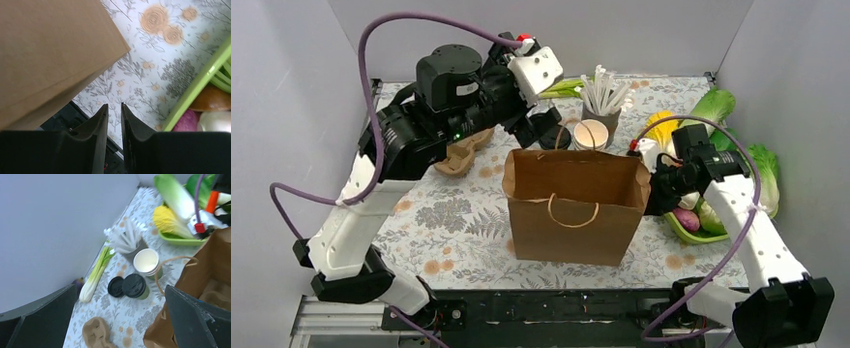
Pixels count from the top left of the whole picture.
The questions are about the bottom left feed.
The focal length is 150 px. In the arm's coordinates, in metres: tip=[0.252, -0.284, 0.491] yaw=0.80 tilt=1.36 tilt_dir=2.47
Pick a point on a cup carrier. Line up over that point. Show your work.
Cup carrier: pixel (219, 300)
Going straight down, the gripper lands at: (176, 329)
Gap right in the image ≈ 0.143 m
Gap up in the image ≈ 0.075 m
Image right, in the arm's axes = (cos(yaw), sin(yaw)) = (cos(0.80), sin(0.80)) = (0.697, 0.717)
Image up, in the arm's axes = (-sin(yaw), cos(yaw)) = (-0.717, 0.697)
Move = gap right × image right + gap up × image up = 0.143 × (0.697, 0.717) + 0.075 × (-0.717, 0.697) = (0.046, 0.155) m
New position = tip + move = (0.252, -0.284) + (0.046, 0.155) = (0.298, -0.129) m
Distance to move = √(0.046² + 0.155²) = 0.162 m
Lined up before the move (within 0.02 m)? 0.162 ≥ 0.02, so no
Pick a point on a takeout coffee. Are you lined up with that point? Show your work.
Takeout coffee: pixel (135, 287)
Going straight down, the gripper lands at: (176, 329)
Gap right in the image ≈ -0.106 m
Gap up in the image ≈ 0.133 m
Image right, in the arm's axes = (cos(yaw), sin(yaw)) = (cos(0.80), sin(0.80)) = (0.697, 0.717)
Image up, in the arm's axes = (-sin(yaw), cos(yaw)) = (-0.717, 0.697)
Move = gap right × image right + gap up × image up = -0.106 × (0.697, 0.717) + 0.133 × (-0.717, 0.697) = (-0.169, 0.017) m
New position = tip + move = (0.252, -0.284) + (-0.169, 0.017) = (0.083, -0.267) m
Distance to move = √((-0.169)² + 0.017²) = 0.170 m
Lined up (within 0.02 m)? 0.170 ≥ 0.02, so no
